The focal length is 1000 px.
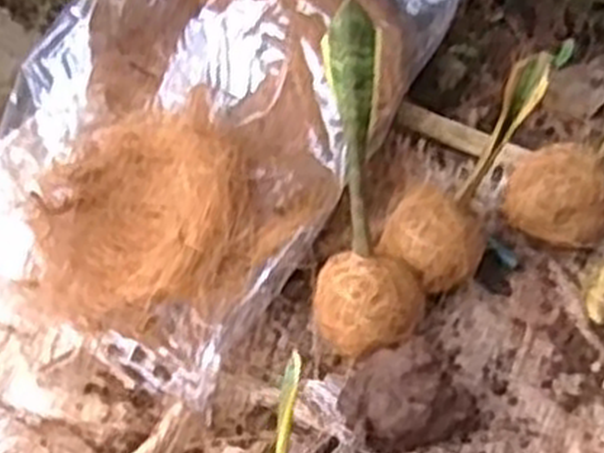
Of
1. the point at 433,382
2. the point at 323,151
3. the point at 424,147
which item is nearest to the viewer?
the point at 433,382

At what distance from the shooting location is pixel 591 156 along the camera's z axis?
2.655ft

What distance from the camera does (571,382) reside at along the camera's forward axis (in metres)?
0.805

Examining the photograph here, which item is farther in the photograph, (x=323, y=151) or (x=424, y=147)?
(x=424, y=147)

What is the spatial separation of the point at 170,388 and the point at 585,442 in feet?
1.044

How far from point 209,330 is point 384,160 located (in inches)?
9.04

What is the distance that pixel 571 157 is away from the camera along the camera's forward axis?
2.674 ft

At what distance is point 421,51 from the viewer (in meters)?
0.870

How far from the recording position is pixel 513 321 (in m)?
0.830

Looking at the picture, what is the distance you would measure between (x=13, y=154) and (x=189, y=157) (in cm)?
18.7

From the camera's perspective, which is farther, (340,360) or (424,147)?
(424,147)

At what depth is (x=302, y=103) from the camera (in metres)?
0.817

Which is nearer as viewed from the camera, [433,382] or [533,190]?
[433,382]

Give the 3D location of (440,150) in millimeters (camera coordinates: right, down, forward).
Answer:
(124, -69, 907)

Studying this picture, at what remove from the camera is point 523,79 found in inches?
28.11

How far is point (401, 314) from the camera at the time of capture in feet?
2.462

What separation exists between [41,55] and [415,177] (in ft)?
1.119

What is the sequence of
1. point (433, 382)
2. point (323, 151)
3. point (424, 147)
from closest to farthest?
1. point (433, 382)
2. point (323, 151)
3. point (424, 147)

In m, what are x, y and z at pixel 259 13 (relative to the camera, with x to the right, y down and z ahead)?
(-0.037, -0.182, 0.851)

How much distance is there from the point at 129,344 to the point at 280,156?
7.55 inches

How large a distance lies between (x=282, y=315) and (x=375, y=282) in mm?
103

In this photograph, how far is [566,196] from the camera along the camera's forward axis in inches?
31.76

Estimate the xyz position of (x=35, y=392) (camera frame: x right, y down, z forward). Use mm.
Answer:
(-203, 126, 758)
